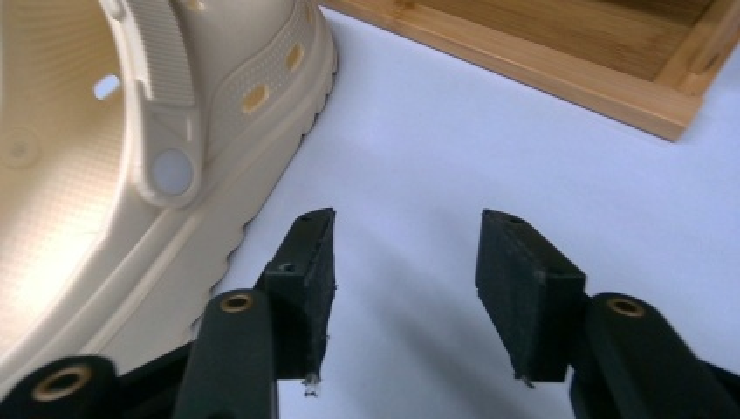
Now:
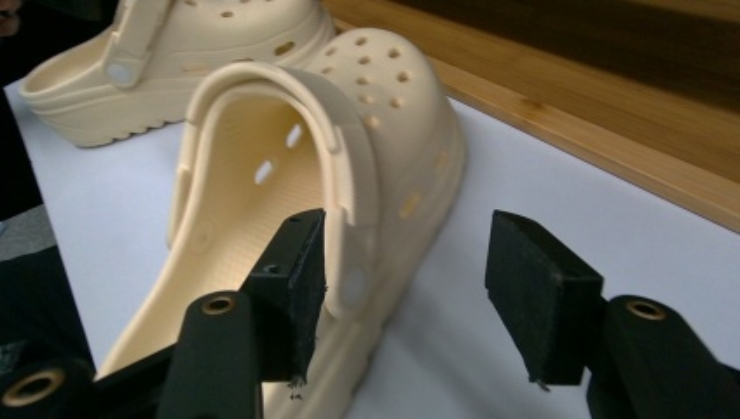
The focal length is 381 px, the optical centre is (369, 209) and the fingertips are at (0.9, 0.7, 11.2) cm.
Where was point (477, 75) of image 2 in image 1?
out of view
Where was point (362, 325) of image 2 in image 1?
[199, 218]
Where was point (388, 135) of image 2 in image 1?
[217, 21]
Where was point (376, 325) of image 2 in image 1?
[232, 227]
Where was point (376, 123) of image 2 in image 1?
[202, 7]
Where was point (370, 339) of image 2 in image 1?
[229, 242]
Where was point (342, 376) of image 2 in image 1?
[184, 272]
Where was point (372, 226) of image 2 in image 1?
[188, 107]
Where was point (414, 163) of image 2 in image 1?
[256, 53]
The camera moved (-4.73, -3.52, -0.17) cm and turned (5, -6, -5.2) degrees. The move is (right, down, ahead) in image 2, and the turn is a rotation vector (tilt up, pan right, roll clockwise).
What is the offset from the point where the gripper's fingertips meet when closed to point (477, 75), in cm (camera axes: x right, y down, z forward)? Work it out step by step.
Same point in image 1: out of view, so can't triangulate
Estimated depth ≈ 27.2 cm
Right of the camera = (x − centre x) × depth / focal length = (477 − 369) × 27.2 / 381 = 7.7 cm
Down from the camera = (y − centre y) × depth / focal length = (75 − 209) × 27.2 / 381 = -9.6 cm
From the fingertips = (right, down, depth) − fingertips = (7.7, -9.6, 27.2) − (0.9, 0.7, 11.2) = (6.8, -10.3, 16.0) cm
Between the fingers? no
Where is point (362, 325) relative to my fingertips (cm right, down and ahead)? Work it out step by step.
Same point in image 1: (199, 218)
Lens distortion: small
Without the rotation = (199, 218) rotated by (-5, 6, 5.2) degrees = (243, 237)
Parallax in x = 243 − 362 = -119 px
Pixels from centre = 243 − 369 = -126 px
Depth = (focal length × move right − pixels from centre × move ahead) / parallax = (381 × (-4.73) − (-126) × (-0.17)) / (-119) = (-1802.13 − 21.42) / (-119) = -1823.55 / (-119) = 15.3 cm
Right of the camera = (x − centre x) × depth / focal length = (362 − 369) × 15.3 / 381 = -0.3 cm
Down from the camera = (y − centre y) × depth / focal length = (325 − 209) × 15.3 / 381 = 4.7 cm
From the fingertips = (right, down, depth) − fingertips = (-0.3, 4.7, 15.3) − (0.9, 0.7, 11.2) = (-1.2, 4.0, 4.1) cm
Between the fingers? no
